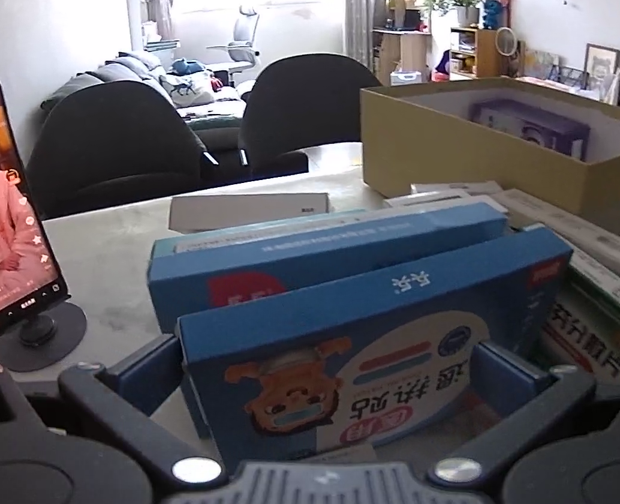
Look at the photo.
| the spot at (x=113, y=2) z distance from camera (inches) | 98.3 |
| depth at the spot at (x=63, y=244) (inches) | 17.3 |
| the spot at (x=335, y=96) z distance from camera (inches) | 44.7 |
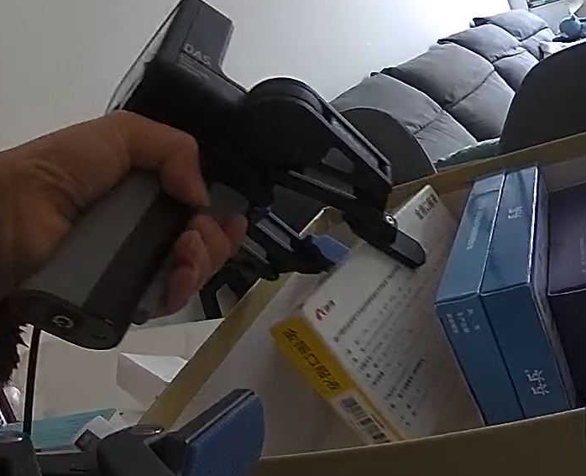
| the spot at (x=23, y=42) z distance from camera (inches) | 40.8 |
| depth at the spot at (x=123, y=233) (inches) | 8.8 |
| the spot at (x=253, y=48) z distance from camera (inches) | 61.6 |
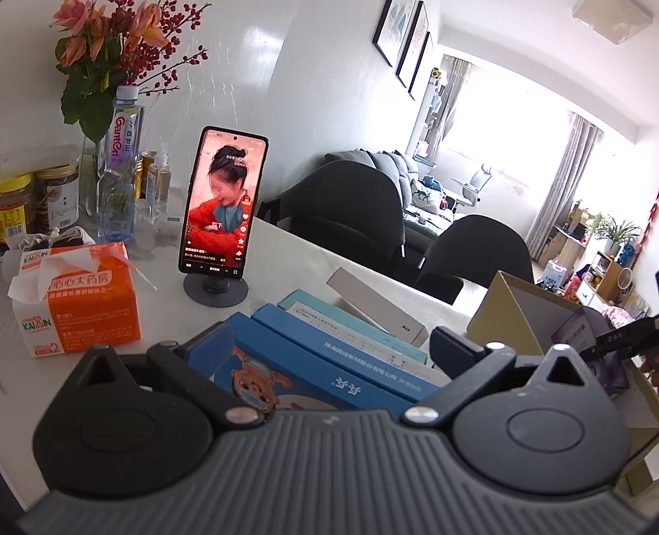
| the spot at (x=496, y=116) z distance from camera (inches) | 148.0 |
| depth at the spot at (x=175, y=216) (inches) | 17.7 |
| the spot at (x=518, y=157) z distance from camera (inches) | 150.5 |
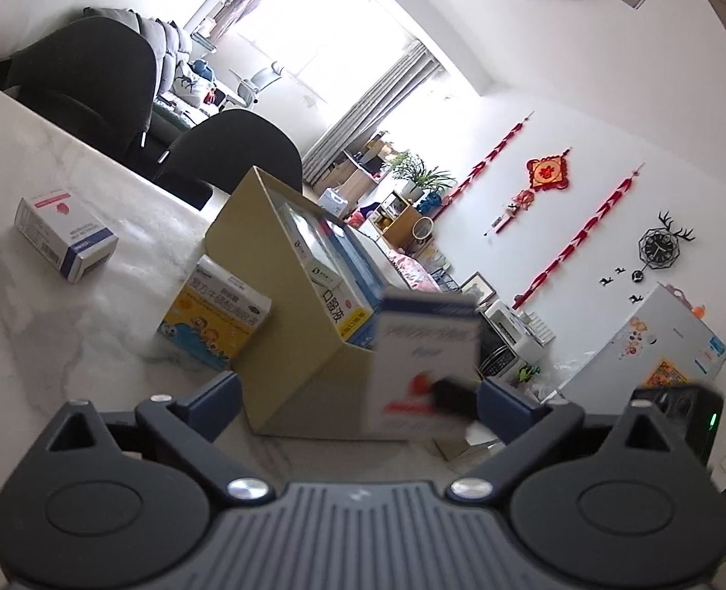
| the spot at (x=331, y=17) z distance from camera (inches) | 144.0 |
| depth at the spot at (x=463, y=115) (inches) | 151.0 |
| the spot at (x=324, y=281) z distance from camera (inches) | 15.3 |
